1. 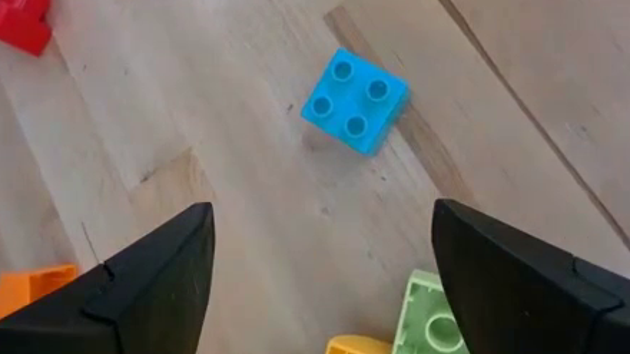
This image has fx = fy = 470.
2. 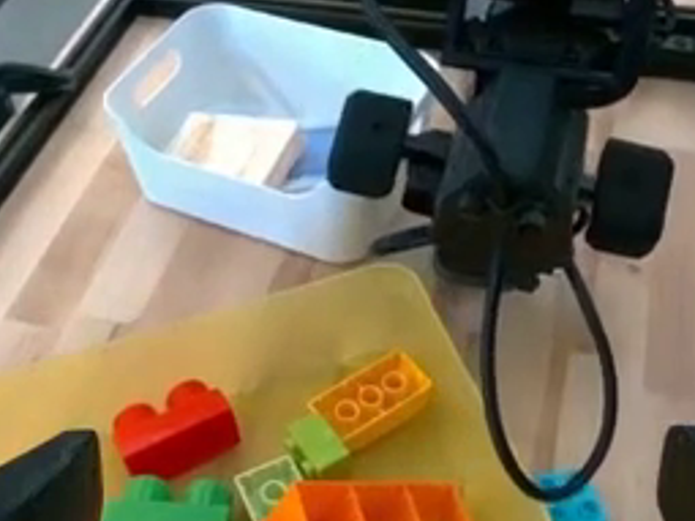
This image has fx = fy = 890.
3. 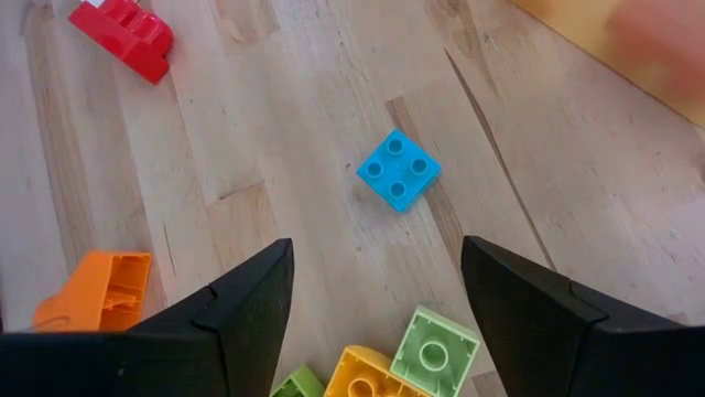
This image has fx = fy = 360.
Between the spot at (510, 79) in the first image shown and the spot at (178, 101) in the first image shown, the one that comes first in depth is the spot at (510, 79) in the first image shown.
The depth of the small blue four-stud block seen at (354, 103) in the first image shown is 18.3 cm.
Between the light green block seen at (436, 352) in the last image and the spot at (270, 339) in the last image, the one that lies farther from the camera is the light green block seen at (436, 352) in the last image.
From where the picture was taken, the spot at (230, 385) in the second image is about 51.3 cm away.
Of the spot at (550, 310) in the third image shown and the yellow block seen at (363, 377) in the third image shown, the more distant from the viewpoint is the yellow block seen at (363, 377) in the third image shown.
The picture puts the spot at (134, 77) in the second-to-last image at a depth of 62.1 cm.
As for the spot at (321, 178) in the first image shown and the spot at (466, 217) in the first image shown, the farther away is the spot at (321, 178) in the first image shown.
